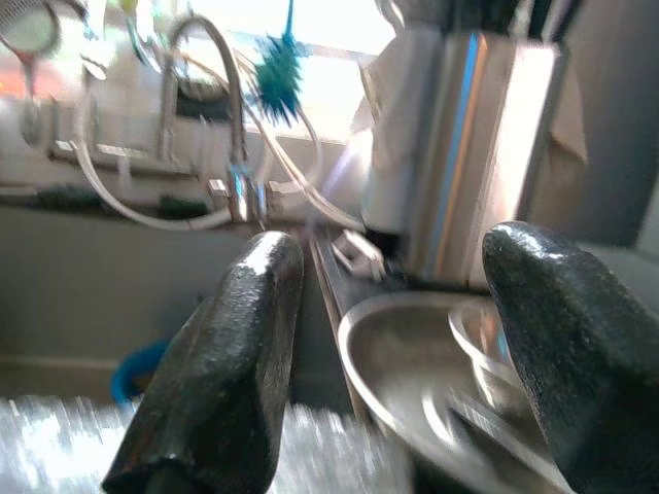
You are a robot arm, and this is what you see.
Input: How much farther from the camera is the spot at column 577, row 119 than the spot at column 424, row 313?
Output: 7.1 inches
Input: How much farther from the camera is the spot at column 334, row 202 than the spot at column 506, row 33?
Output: 8.5 inches
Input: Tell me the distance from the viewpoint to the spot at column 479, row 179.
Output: 14.7 inches
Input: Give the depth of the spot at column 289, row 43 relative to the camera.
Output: 16.4 inches
